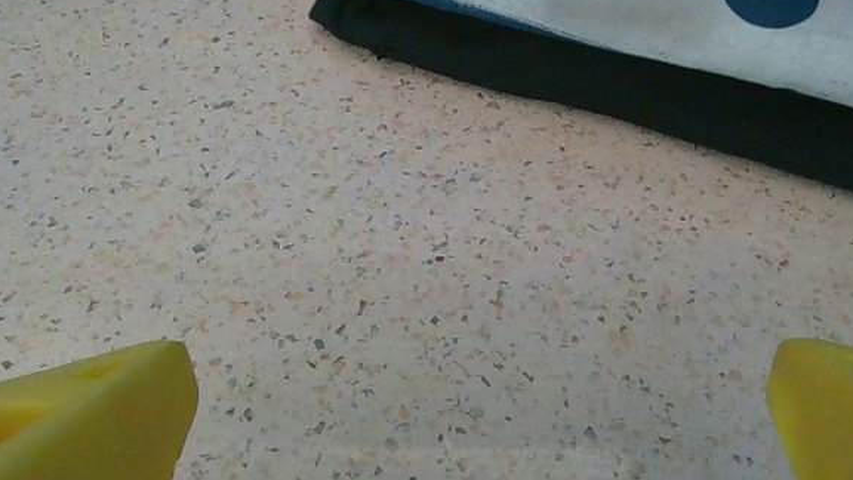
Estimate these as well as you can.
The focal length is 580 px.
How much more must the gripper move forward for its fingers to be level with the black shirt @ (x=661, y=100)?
The black shirt @ (x=661, y=100) is 5.0 inches ahead.
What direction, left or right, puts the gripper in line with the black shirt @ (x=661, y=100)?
That's right.
